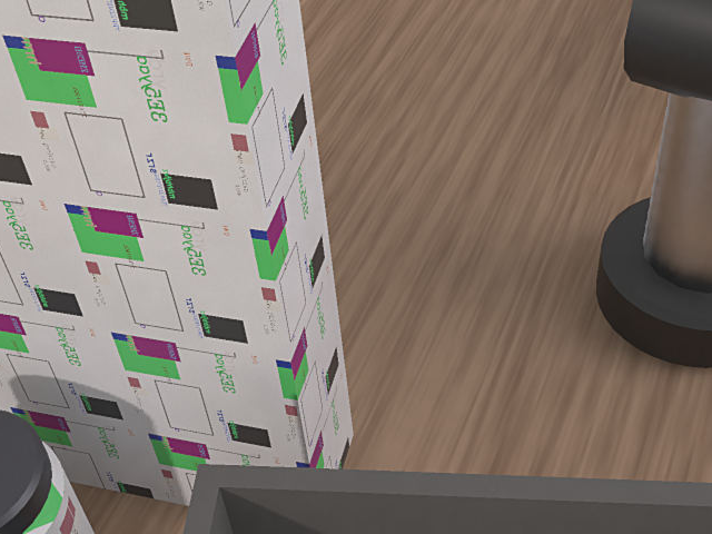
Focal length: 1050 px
- the spot at pixel (247, 383) camera range: 38.9 cm
- more remote of the spot at pixel (20, 338) and the spot at pixel (332, 43): the spot at pixel (332, 43)
- the spot at pixel (20, 338) to the spot at pixel (247, 383) straight line: 9.4 cm
- range to the spot at pixel (522, 146): 63.0 cm
- the spot at pixel (260, 70) range from camera: 30.1 cm
- viewer distance to the spot at pixel (527, 312): 53.9 cm
- the spot at pixel (67, 196) depth from viewpoint: 33.9 cm
